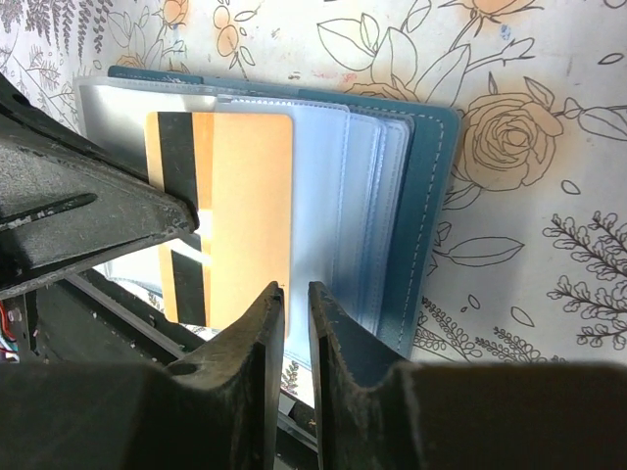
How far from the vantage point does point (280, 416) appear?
19.5 cm

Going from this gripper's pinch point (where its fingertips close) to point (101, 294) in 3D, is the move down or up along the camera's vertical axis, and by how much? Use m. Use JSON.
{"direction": "down", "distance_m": 0.021}

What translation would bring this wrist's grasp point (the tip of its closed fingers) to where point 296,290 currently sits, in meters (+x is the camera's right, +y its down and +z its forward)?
(0.000, 0.000, 0.004)

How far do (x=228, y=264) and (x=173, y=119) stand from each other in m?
0.056

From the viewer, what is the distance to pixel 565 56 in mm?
103

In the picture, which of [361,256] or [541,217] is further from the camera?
[361,256]

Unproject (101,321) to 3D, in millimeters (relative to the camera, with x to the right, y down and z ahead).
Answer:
(-144, 59, 280)

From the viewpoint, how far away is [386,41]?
5.11 inches

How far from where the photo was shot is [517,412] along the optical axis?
0.032 meters

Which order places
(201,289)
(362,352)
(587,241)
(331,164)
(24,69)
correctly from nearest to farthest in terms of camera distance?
1. (362,352)
2. (587,241)
3. (331,164)
4. (201,289)
5. (24,69)

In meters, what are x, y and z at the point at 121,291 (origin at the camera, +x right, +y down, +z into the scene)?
(-0.122, 0.036, 0.263)

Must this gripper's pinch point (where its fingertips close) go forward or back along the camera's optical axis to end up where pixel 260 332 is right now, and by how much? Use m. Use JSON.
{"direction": "back", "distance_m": 0.052}

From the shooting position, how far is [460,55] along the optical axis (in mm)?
118

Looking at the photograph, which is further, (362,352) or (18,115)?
(18,115)

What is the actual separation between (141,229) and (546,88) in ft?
0.440

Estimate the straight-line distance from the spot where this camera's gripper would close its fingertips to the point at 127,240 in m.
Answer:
0.066

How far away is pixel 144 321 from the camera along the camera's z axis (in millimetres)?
259

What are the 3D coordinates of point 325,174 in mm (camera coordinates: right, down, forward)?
(4, -19, 133)

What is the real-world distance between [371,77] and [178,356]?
181 mm

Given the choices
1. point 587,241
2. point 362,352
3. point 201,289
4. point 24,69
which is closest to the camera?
point 362,352

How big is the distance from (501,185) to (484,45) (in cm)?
3.7

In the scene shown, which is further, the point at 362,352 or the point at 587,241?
the point at 587,241

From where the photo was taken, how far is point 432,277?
5.22 inches

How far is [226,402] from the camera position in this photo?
4.6cm

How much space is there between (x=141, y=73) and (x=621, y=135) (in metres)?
0.196

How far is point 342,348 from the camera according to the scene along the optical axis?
0.088 m

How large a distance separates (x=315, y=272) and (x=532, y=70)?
0.085 m
